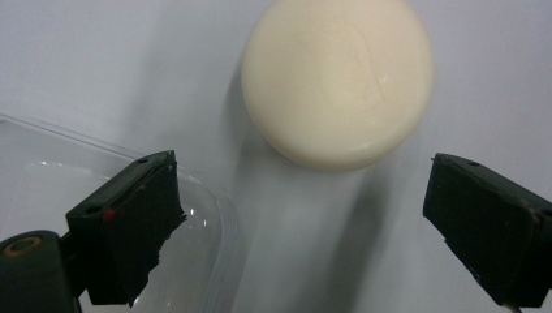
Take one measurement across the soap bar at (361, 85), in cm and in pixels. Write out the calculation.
Physical size ≈ 6.2 cm
Edge pixels: (241, 85), (431, 85)
Size in the image = 431 − 241 = 190 px
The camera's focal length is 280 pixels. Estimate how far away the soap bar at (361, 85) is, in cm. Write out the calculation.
Depth = focal length × physical size / size in the image = 280 × 6.2 / 190 = 9.1 cm
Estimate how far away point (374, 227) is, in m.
0.125
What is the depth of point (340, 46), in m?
0.090
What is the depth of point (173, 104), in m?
0.133
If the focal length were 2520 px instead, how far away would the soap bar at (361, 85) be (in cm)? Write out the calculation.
Depth = focal length × physical size / size in the image = 2520 × 6.2 / 190 = 82.2 cm
